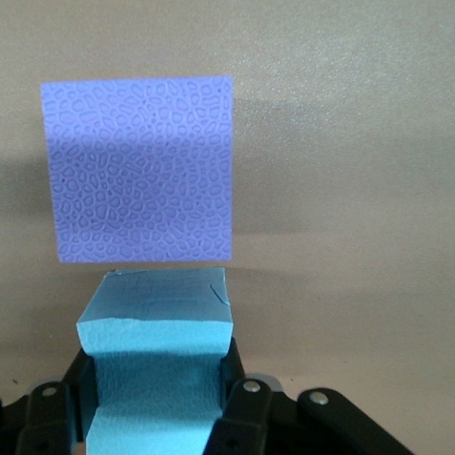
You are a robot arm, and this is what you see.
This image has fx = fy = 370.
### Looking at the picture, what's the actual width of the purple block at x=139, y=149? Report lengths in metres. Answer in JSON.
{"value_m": 0.058}

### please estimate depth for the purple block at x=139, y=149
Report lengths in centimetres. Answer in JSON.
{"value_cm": 11.5}

